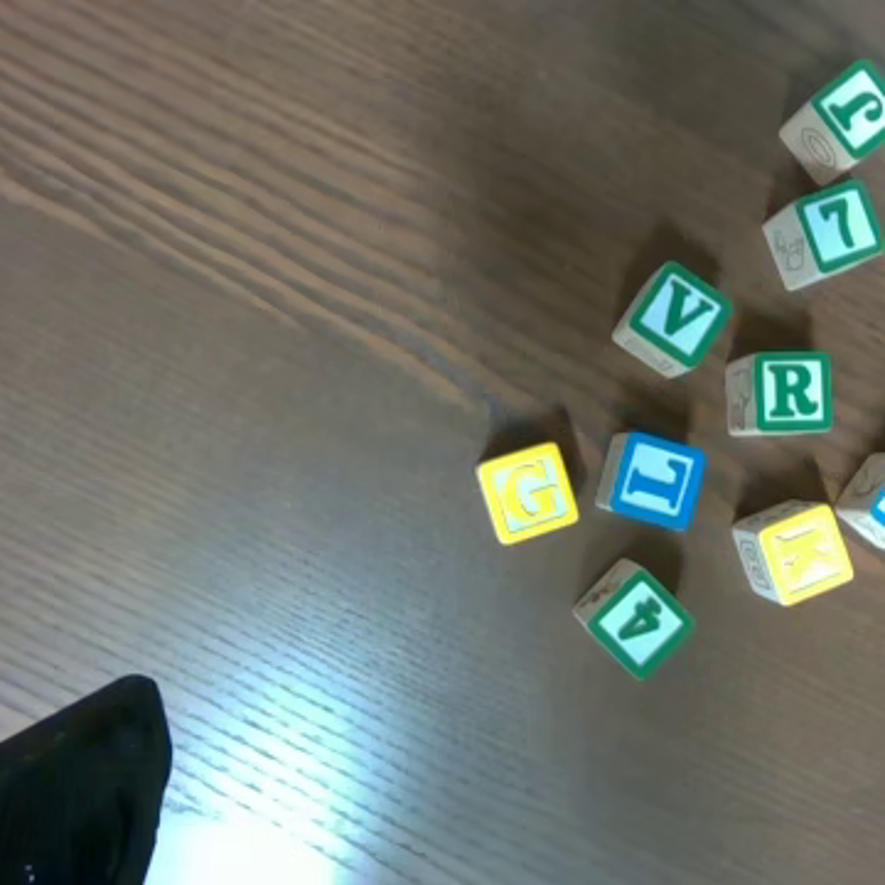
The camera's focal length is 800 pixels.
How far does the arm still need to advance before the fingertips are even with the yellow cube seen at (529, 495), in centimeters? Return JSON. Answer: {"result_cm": 17.7}
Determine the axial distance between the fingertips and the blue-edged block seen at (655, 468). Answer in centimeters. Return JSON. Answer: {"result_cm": 18.5}
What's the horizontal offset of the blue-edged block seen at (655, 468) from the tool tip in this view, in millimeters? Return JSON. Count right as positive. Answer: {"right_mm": 45}
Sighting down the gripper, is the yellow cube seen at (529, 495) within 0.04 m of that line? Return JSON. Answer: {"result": false}
